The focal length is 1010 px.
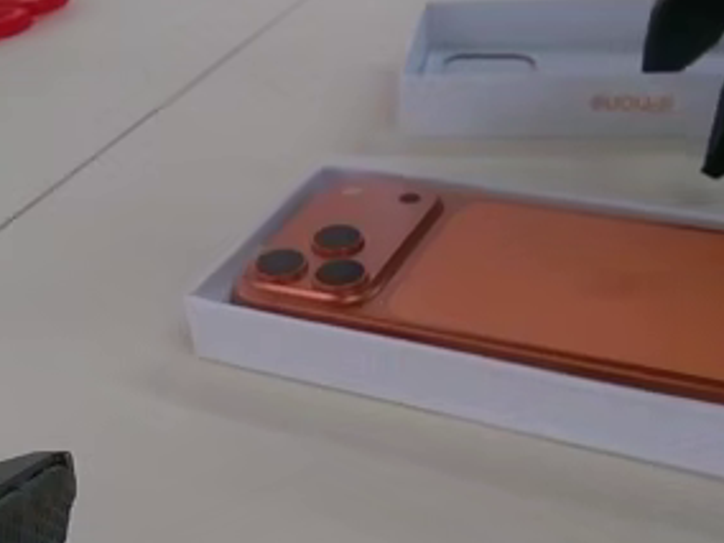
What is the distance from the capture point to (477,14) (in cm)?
47.5

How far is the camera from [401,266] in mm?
281

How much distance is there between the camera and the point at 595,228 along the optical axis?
293 millimetres

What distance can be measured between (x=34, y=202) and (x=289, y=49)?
16.9cm

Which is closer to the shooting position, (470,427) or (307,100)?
(470,427)

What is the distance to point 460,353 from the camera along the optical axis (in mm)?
247

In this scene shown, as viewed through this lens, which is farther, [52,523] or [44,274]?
[44,274]

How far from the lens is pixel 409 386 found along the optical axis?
0.26 meters

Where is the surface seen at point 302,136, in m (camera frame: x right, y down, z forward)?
(-0.024, -0.053, 0.409)

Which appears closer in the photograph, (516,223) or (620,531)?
(620,531)

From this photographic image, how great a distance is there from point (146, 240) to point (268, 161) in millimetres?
69

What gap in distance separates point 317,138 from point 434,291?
0.506ft

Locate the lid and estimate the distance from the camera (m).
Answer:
(523, 98), 0.387 m

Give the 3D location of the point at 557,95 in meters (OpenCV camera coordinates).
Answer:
(0.071, -0.064, 0.385)

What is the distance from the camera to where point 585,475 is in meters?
0.23

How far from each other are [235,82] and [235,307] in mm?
221

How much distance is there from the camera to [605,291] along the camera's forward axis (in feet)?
0.87

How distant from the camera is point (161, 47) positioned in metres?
0.52
